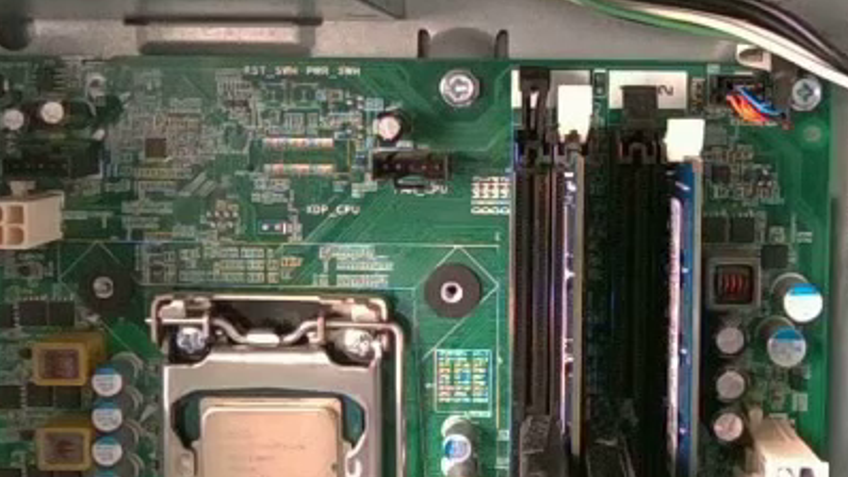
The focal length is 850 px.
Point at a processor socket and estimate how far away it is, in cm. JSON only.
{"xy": [278, 443], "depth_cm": 17.6}
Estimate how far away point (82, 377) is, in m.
0.17
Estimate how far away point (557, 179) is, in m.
0.16
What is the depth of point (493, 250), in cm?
17.9
